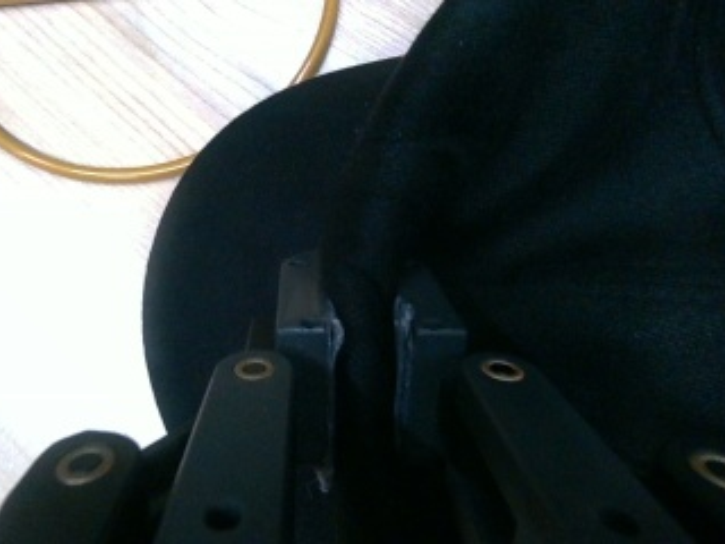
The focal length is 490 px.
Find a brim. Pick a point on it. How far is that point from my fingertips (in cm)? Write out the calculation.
Where the fingertips would meet: at (339, 309), depth: about 11.2 cm
Brim: at (243, 221), depth: about 16.0 cm
Ahead = object depth - fingertip depth = 16.0 - 11.2 = 4.8 cm
Right of the fingertips: about -2.7 cm
Down from the fingertips: about -2.5 cm
Total distance = sqrt(ahead^2 + right^2 + down^2) = sqrt(4.8^2 + (-2.7)^2 + (-2.5)^2) = 6.0 cm
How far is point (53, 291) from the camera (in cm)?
17.7
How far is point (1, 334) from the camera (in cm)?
17.5
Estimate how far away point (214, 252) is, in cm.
16.0
